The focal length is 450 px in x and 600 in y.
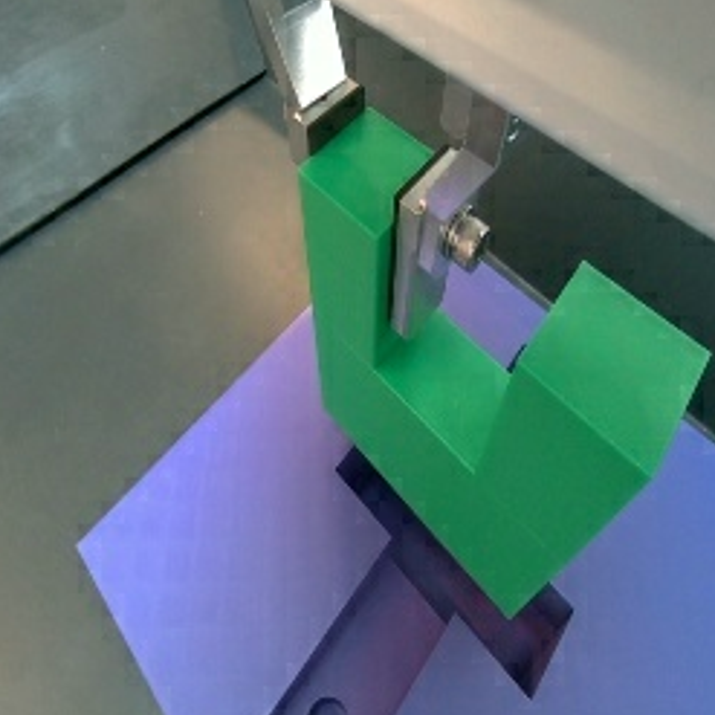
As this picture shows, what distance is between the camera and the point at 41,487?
25.9cm

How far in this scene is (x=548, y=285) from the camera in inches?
12.91

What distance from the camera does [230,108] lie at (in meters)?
0.427

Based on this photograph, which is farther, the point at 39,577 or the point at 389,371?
the point at 39,577

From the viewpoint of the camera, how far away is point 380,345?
5.75 inches

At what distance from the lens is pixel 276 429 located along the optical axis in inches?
8.61

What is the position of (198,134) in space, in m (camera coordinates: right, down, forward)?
(-0.146, -0.153, 0.409)

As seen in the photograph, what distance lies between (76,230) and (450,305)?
299 millimetres

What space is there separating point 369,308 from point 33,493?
9.46 inches

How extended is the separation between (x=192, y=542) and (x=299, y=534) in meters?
0.047

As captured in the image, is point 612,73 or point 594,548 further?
point 594,548

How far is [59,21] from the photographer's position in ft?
1.172

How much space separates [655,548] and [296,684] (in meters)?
0.158

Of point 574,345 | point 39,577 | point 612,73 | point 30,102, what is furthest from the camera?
point 30,102

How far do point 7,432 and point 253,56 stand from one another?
1.077 ft

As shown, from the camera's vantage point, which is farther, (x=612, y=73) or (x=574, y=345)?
(x=574, y=345)

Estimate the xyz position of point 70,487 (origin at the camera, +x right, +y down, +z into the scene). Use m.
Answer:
(-0.169, 0.058, 0.259)

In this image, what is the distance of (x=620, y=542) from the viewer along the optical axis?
0.645 feet

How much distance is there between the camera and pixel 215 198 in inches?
14.59

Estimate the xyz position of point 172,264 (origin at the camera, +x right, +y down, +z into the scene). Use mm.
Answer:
(-140, -53, 338)

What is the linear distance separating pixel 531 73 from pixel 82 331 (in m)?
0.325

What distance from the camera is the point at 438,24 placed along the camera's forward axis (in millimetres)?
78

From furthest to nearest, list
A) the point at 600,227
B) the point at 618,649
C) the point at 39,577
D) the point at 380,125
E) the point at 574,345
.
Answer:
the point at 600,227, the point at 39,577, the point at 618,649, the point at 380,125, the point at 574,345
